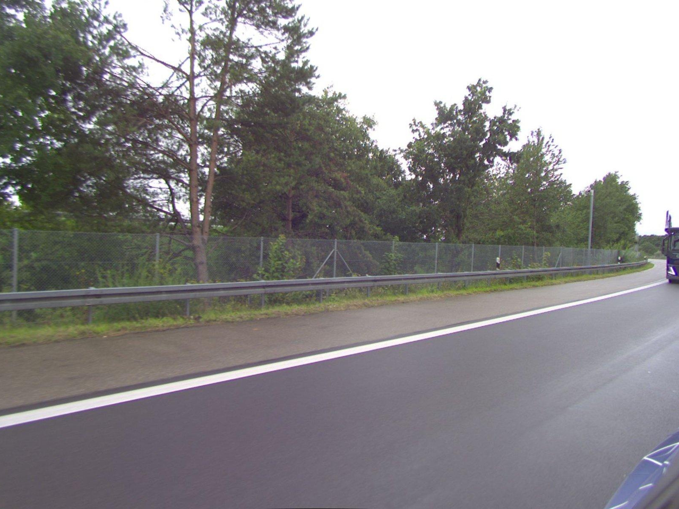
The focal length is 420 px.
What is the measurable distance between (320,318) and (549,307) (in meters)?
6.64

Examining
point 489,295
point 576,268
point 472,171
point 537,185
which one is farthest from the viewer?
point 537,185

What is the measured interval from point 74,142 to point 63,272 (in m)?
4.82

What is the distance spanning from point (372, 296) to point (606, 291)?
34.4ft

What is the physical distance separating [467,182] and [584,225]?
107ft

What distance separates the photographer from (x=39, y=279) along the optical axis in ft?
45.2

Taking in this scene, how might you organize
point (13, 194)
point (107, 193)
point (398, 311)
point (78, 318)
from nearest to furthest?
point (78, 318), point (398, 311), point (13, 194), point (107, 193)

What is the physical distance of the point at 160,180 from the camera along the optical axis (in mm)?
15345

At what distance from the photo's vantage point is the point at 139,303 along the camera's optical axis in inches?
357

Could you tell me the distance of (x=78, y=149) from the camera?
35.3 ft

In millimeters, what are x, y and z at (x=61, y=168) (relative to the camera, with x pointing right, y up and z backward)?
(-7604, 2261, -11131)

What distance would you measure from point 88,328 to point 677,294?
19.5 m

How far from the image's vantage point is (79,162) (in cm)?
1110

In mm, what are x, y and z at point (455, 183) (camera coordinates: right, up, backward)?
(6455, 3790, -23755)

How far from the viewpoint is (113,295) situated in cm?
806

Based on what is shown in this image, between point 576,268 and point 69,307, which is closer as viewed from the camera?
point 69,307

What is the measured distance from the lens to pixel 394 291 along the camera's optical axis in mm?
14833

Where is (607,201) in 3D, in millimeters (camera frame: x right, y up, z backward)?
(28991, 5548, -47162)

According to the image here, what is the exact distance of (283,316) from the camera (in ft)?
32.3

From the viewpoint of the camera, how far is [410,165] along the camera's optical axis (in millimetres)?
25205

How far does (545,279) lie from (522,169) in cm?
1320

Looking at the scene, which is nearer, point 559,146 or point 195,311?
point 195,311

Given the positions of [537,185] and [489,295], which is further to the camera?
[537,185]
